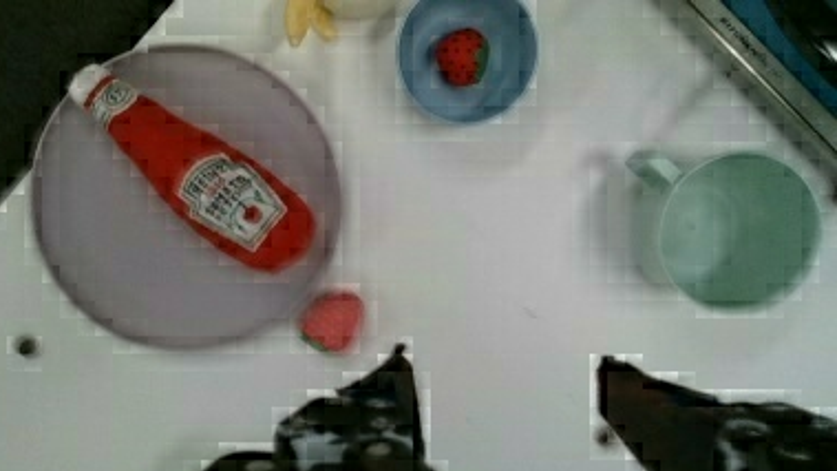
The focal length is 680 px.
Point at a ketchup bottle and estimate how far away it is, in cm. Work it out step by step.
Pixel: (246, 213)
Edge pixels: (73, 82), (301, 253)
Size in the image = sqrt((301 - 73)^2 + (253 - 82)^2) = 285 px
Real size: about 23.0 cm
Distance from the camera = focal length * real size / size in the image = 680 * 23.0 / 285 = 54.9 cm
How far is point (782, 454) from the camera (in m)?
0.112
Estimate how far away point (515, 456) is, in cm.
57.9
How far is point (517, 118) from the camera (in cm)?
58.7
